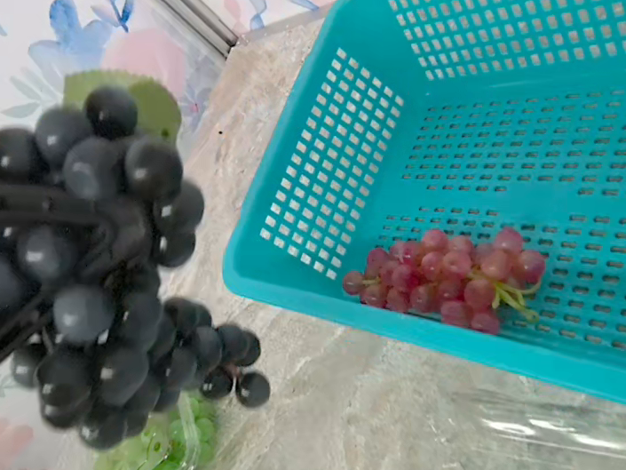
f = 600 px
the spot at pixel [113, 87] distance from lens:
21 cm.
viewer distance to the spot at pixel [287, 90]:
77 cm.
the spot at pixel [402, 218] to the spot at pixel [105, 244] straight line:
36 cm.
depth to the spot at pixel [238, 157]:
78 cm.
